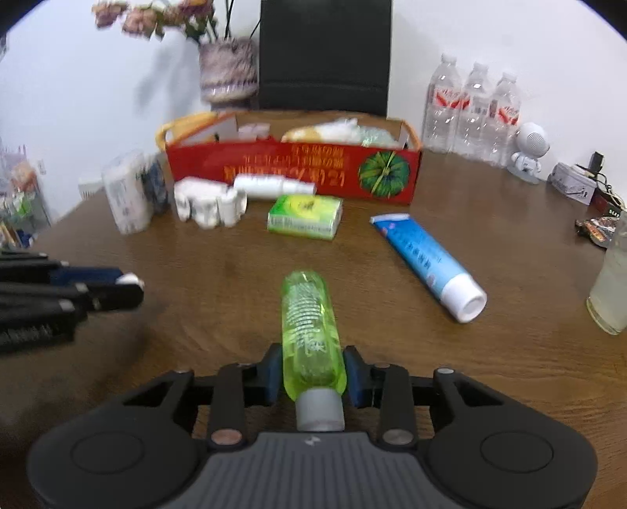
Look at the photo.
**Is the red cardboard box located at <290, 172> nearer the camera than the white figurine located at <528, 153>, or is it the reverse?
[A] the red cardboard box [B] the white figurine**
A

**Is the green packet located at <305, 211> nearer the camera than the point at <506, 419>, or is it the reverse?
[A] the green packet located at <305, 211> [B] the point at <506, 419>**
B

**Is the wipes pack located at <125, 192> nearer the camera than the black chair located at <323, 54>, or is it the reverse?
[A] the black chair [B] the wipes pack**
B

**Is the white bottle located at <270, 184> nearer the camera than the blue toothpaste tube located at <425, 258>, or is it the reverse?
[A] the white bottle [B] the blue toothpaste tube**
B

**Is the point at <541, 252> nearer the camera than the point at <383, 278>, or is it the reverse?
[A] the point at <383, 278> [B] the point at <541, 252>**
A

**Is the point at <492, 74> nearer the camera than the point at <399, 286>, or is it the reverse?
[A] the point at <399, 286> [B] the point at <492, 74>**
A

**I'd like to know the distance between the white bottle located at <270, 184> and the white figurine located at <528, 153>.
[A] 11.0 in [B] 22.1 in [C] 5.5 in [D] 2.7 in**
B

**Please tell me the depth of the point at <515, 188> as seen from the camera.
[A] 5.6 in [B] 17.3 in [C] 3.2 in [D] 9.8 in**
B

